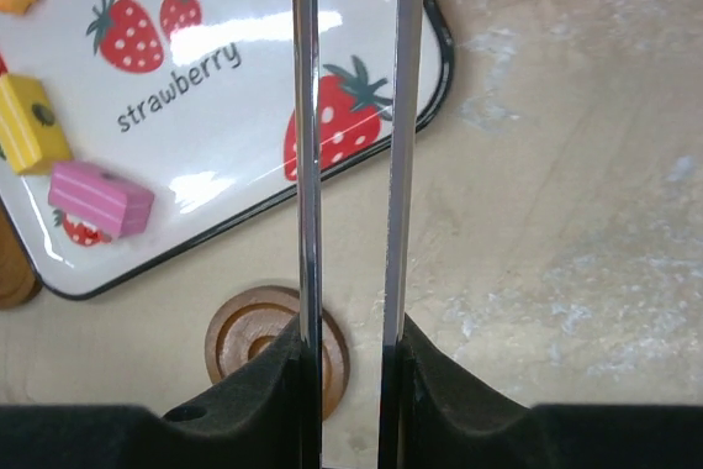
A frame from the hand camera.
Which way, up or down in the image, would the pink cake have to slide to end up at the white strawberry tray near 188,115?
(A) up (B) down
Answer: (A) up
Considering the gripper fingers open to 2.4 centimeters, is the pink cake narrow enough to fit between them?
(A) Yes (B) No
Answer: (B) No
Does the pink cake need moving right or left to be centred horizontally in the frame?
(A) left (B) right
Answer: (B) right
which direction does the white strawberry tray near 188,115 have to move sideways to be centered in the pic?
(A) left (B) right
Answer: (B) right
